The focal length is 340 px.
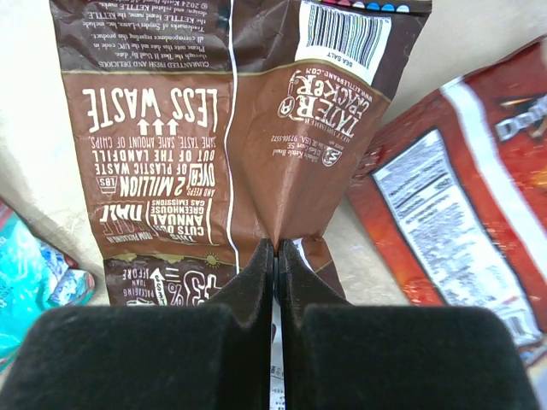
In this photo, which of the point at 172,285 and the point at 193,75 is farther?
the point at 172,285

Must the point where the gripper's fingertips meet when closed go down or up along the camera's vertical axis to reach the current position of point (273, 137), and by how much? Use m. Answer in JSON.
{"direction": "up", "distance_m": 0.046}

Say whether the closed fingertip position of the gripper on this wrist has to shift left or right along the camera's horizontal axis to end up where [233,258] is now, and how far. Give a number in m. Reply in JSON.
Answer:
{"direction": "left", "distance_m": 0.021}

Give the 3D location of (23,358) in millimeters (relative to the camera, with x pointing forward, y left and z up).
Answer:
(32, 25, -14)

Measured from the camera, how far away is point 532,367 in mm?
302

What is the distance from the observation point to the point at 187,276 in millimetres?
177

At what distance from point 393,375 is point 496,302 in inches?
11.18

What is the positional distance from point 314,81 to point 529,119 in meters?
0.19

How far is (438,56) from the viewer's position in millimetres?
237

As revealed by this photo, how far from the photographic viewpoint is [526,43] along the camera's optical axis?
24.1cm

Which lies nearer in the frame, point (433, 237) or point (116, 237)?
point (116, 237)

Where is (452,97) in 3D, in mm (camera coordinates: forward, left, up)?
(224, -117, 75)

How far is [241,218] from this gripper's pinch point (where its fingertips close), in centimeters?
2.1

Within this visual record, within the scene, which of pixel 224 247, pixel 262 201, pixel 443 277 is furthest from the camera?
pixel 443 277

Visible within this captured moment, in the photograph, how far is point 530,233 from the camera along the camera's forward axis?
0.25m

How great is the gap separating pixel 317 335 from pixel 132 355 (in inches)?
0.70

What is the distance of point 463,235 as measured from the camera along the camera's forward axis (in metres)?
0.26

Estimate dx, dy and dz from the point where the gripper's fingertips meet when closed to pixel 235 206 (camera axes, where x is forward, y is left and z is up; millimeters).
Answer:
(7, 19, 17)

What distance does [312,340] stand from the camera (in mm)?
34

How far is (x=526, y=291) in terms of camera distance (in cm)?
25.6

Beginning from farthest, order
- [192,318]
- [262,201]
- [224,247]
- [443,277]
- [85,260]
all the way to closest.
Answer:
[443,277] > [85,260] > [224,247] > [262,201] > [192,318]

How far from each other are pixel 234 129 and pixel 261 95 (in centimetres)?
2.0

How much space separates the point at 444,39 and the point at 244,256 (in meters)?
0.21

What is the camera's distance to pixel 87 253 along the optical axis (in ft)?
0.78

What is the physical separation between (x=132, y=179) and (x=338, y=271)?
16.4cm

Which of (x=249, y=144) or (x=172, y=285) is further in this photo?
(x=172, y=285)

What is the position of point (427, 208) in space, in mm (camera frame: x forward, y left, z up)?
(248, -110, 0)
